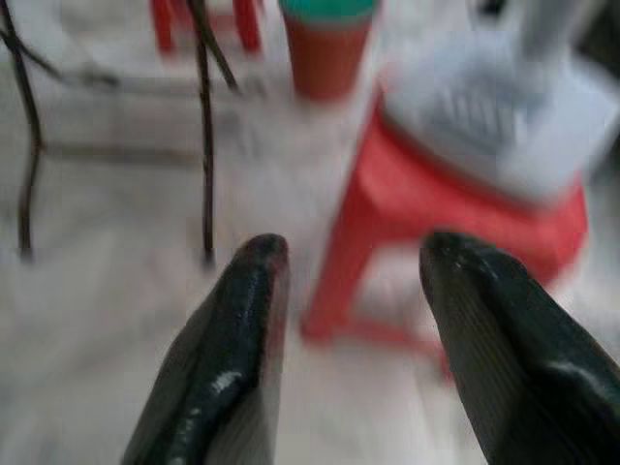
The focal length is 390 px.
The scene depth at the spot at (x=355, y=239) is 48.3 cm.
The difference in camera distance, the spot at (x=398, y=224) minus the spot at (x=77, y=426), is -33.2 cm.
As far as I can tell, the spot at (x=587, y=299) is 85.5 cm from the camera.
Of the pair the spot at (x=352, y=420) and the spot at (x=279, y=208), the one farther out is the spot at (x=279, y=208).
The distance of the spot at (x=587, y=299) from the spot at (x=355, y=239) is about 68.6 cm.
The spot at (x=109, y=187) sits 97.0 cm from the camera.
